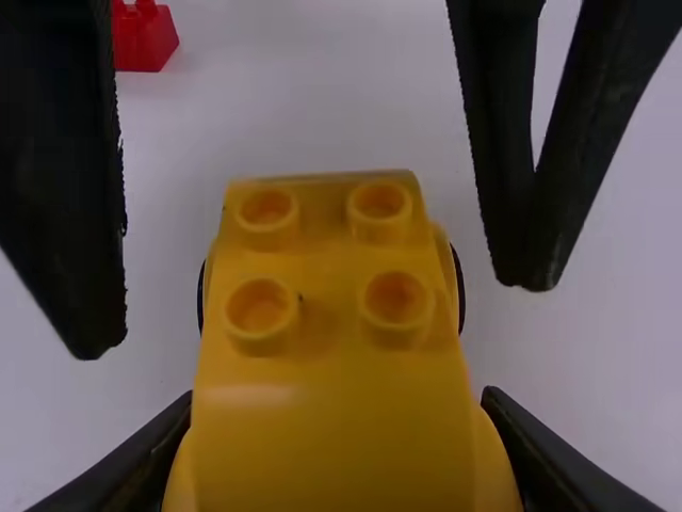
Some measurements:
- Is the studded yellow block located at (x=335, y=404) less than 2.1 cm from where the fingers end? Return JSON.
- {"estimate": false}
